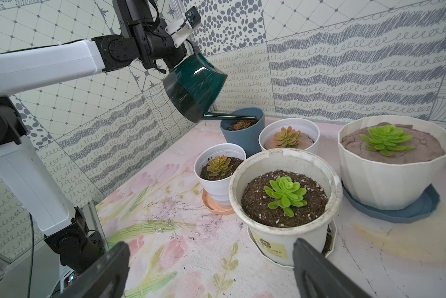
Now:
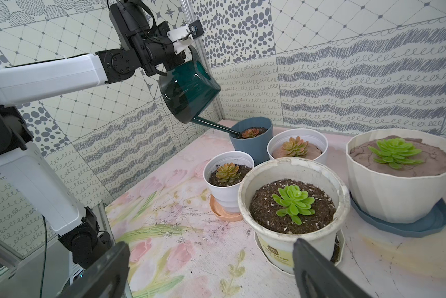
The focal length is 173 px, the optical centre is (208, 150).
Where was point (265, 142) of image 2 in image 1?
[256, 134]
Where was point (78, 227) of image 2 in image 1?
[66, 228]
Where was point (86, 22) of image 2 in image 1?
[64, 9]
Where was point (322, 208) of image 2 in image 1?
[314, 199]
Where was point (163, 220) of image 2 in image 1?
[155, 216]
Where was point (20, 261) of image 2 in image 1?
[8, 265]
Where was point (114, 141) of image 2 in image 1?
[101, 137]
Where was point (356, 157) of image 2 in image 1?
[347, 145]
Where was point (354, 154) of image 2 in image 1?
[346, 142]
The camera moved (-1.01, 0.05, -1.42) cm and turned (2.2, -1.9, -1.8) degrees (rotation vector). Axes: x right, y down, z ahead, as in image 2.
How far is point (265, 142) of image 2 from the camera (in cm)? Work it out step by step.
Same point in image 1: (256, 134)
Lens distortion: small
With the camera's turn undone = (256, 134) rotated by (-2.2, 1.9, 1.8) degrees = (262, 142)
Shift in x = 262 − 265 = -3 px, too small to triangulate
Depth by eye ≈ 50.1 cm
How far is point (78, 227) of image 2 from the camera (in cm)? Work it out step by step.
Same point in image 1: (66, 228)
Lens distortion: small, but non-square pixels can throw off triangulation
Depth by eye ≈ 40.3 cm
